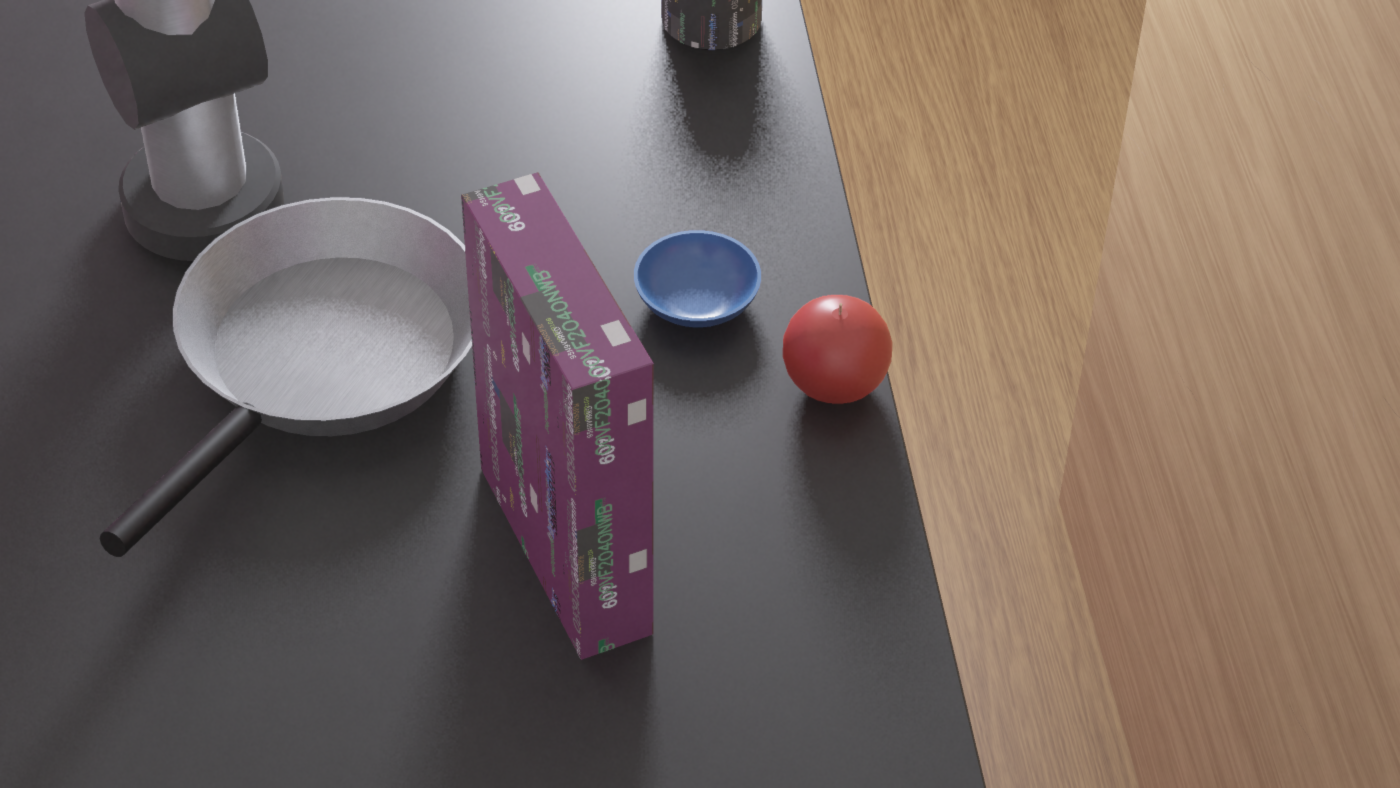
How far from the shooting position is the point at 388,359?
6.768 ft

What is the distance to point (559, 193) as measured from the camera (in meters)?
2.198

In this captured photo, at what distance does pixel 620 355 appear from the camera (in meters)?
1.685

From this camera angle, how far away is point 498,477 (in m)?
1.945

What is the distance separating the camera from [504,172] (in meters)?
2.214

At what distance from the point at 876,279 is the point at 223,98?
1.404m

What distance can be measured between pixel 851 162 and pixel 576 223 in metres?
1.354

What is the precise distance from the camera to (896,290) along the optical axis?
332.6cm

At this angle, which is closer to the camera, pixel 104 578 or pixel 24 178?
pixel 104 578

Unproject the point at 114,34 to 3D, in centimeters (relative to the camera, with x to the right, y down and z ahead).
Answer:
(-43.9, -26.9, 198.9)

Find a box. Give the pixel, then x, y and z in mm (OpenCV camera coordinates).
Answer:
[562,412], at (-88, 12, 1706)

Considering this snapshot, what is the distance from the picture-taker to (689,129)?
225.3 cm

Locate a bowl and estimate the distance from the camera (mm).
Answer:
[697, 278], 2127 mm

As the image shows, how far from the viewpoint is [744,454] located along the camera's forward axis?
200.7 centimetres

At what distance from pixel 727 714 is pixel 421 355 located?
41.1 cm

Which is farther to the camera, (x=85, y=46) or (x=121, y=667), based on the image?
(x=85, y=46)

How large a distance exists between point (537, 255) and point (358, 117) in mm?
563

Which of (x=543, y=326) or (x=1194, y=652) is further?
(x=1194, y=652)

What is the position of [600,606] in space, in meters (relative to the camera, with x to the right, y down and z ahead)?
(-0.069, 0.147, 1.839)
